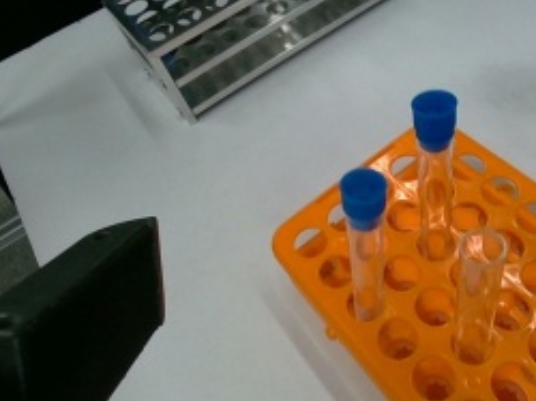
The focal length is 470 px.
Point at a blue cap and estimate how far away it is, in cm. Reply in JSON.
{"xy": [436, 101], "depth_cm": 16.7}
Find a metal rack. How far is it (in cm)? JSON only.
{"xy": [241, 5], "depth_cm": 34.2}
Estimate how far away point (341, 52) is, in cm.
39.9
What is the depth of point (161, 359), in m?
0.269
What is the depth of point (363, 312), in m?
0.209
